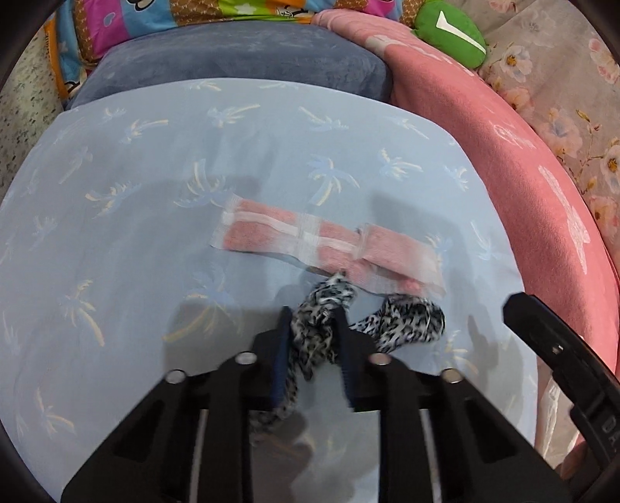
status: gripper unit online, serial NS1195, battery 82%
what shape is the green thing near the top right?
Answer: rounded, like an oval
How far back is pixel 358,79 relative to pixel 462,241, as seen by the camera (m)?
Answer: 0.25 meters
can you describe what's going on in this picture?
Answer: a black two-fingered gripper is reaching down over a light blue printed fabric, with a bunched black and white patterned cloth at its fingertips. a pink and whitish translucent strip lies just beyond it. other colorful fabrics, including pink and floral ones, are around the edges.
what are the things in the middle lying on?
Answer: they're on a light blue fabric printed with palm trees.
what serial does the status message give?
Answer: the serial is NS1195.
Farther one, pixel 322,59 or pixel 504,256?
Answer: pixel 322,59
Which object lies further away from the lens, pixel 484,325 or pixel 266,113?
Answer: pixel 266,113
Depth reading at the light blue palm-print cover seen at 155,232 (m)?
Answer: 0.13 meters
